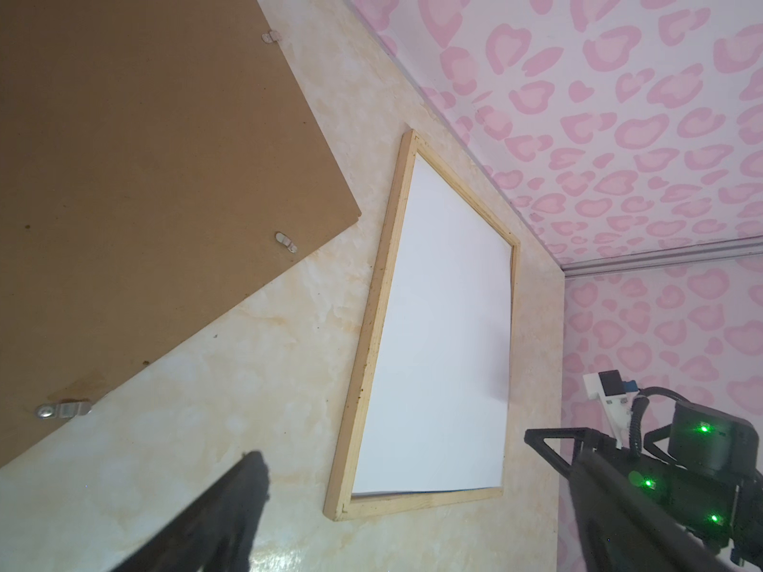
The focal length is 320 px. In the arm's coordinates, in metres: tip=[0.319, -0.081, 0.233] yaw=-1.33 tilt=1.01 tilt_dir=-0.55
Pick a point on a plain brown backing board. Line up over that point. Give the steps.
Plain brown backing board: pixel (150, 151)
Going straight down, the gripper lands at: (187, 395)
Error right in the image ~ -0.041 m
Error up in the image ~ 0.165 m
Image right, in the arm's axes = (cos(yaw), sin(yaw)) = (cos(-1.33), sin(-1.33)) = (0.238, -0.971)
Image up, in the arm's axes = (-sin(yaw), cos(yaw)) = (0.971, 0.238)
Move = error right * image right + error up * image up = -0.041 * (0.238, -0.971) + 0.165 * (0.971, 0.238) = (0.150, 0.079) m
Target = tip + move = (0.319, -0.081) + (0.150, 0.079) = (0.469, -0.002) m
Distance to move = sqrt(0.150**2 + 0.079**2) = 0.170 m
Lined up to begin with (within 0.02 m)? 0.170 >= 0.02, so no
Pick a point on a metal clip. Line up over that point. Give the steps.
Metal clip: pixel (64, 410)
Going straight down, the gripper lands at: (187, 395)
Error right in the image ~ -0.063 m
Error up in the image ~ -0.002 m
Image right, in the arm's axes = (cos(yaw), sin(yaw)) = (cos(-1.33), sin(-1.33)) = (0.238, -0.971)
Image up, in the arm's axes = (-sin(yaw), cos(yaw)) = (0.971, 0.238)
Move = error right * image right + error up * image up = -0.063 * (0.238, -0.971) + (-0.002) * (0.971, 0.238) = (-0.017, 0.061) m
Target = tip + move = (0.319, -0.081) + (-0.017, 0.061) = (0.302, -0.020) m
Distance to move = sqrt((-0.017)**2 + 0.061**2) = 0.063 m
Lined up to begin with (within 0.02 m)? 0.063 >= 0.02, so no
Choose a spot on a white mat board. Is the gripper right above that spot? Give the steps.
White mat board: pixel (433, 437)
Going straight down, the gripper lands at: (187, 395)
Error right in the image ~ 0.289 m
Error up in the image ~ -0.083 m
Image right, in the arm's axes = (cos(yaw), sin(yaw)) = (cos(-1.33), sin(-1.33)) = (0.238, -0.971)
Image up, in the arm's axes = (-sin(yaw), cos(yaw)) = (0.971, 0.238)
Move = error right * image right + error up * image up = 0.289 * (0.238, -0.971) + (-0.083) * (0.971, 0.238) = (-0.012, -0.300) m
Target = tip + move = (0.319, -0.081) + (-0.012, -0.300) = (0.307, -0.381) m
Distance to move = sqrt((-0.012)**2 + (-0.300)**2) = 0.300 m
Lined up (within 0.02 m)? 0.300 >= 0.02, so no
